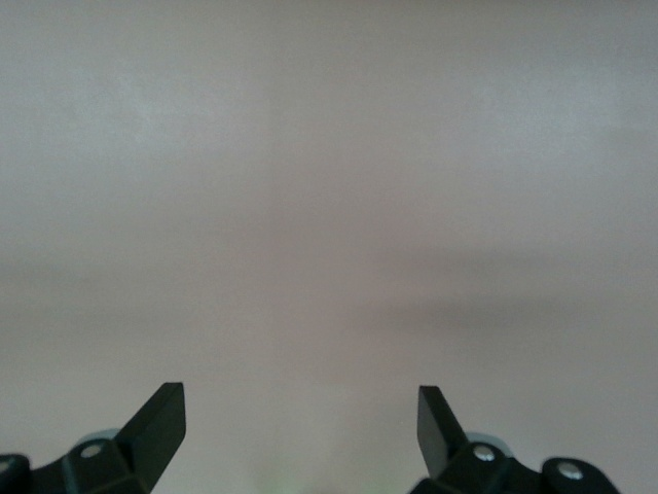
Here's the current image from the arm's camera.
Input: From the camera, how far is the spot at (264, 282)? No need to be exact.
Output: 58 cm
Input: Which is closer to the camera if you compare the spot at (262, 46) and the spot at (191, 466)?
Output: The spot at (262, 46)
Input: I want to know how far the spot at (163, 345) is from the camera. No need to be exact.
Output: 60 cm
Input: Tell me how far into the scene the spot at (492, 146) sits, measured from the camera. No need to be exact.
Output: 55 cm
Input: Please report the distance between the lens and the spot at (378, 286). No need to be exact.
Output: 59 cm
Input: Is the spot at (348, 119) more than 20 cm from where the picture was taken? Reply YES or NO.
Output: YES
